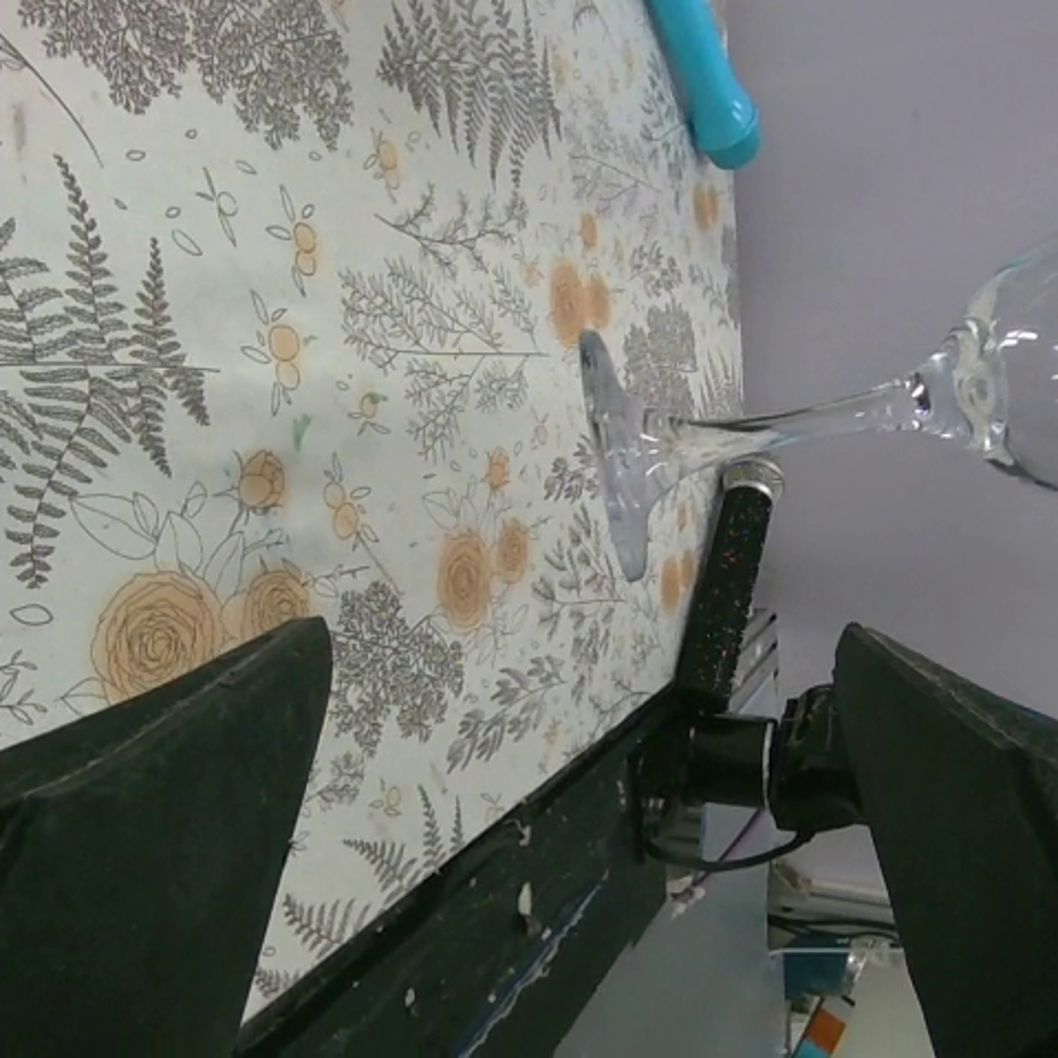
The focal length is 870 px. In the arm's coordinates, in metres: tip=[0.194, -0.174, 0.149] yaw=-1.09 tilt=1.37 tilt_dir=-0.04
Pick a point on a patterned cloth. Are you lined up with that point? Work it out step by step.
Patterned cloth: pixel (258, 265)
Spot straight below the gripper: (63, 643)
Error right in the picture: about 0.047 m
Error up in the picture: about 0.113 m
Picture right, in the arm's axes = (cos(yaw), sin(yaw)) = (cos(-1.09), sin(-1.09)) = (0.462, -0.887)
Picture up, in the arm's axes = (-sin(yaw), cos(yaw)) = (0.887, 0.462)
Move = error right * picture right + error up * picture up = 0.047 * (0.462, -0.887) + 0.113 * (0.887, 0.462) = (0.122, 0.011) m
Goal = tip + move = (0.194, -0.174) + (0.122, 0.011) = (0.316, -0.163) m
Length of the move = sqrt(0.122^2 + 0.011^2) = 0.122 m
Lined up (within 0.02 m)? 0.122 >= 0.02, so no
